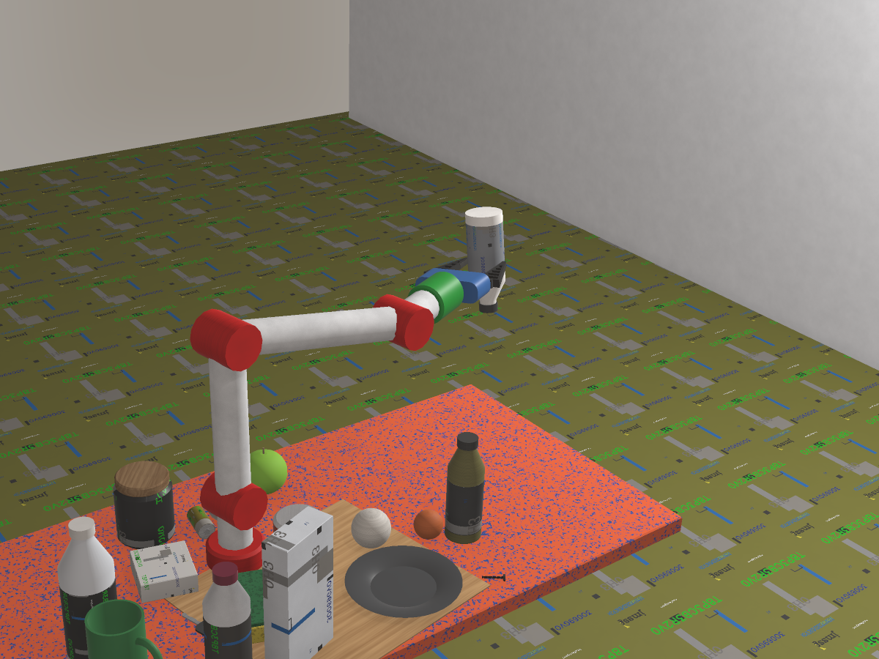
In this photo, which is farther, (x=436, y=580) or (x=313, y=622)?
(x=436, y=580)

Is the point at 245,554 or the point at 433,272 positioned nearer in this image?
the point at 245,554

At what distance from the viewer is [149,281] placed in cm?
486.8

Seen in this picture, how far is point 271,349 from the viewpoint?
1.649 metres

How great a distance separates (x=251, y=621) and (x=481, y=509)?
0.385 m

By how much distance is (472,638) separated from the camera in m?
3.057

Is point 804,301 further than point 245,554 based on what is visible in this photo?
Yes

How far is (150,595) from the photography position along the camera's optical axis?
168.7cm

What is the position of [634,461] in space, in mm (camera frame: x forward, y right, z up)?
(3814, 582, -394)

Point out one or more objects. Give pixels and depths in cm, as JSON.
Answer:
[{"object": "bottle", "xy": [485, 248], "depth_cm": 198.4}]

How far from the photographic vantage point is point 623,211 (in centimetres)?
529.1

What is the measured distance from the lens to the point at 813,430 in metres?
4.019

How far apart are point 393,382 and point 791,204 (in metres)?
1.577

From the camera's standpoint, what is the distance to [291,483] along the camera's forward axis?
1.964 meters

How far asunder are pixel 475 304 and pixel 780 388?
1163mm

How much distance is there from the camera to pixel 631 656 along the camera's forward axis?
9.910ft

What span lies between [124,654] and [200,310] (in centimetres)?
323.8

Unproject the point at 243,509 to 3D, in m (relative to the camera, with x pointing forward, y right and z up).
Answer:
(1.704, -0.261, -0.240)
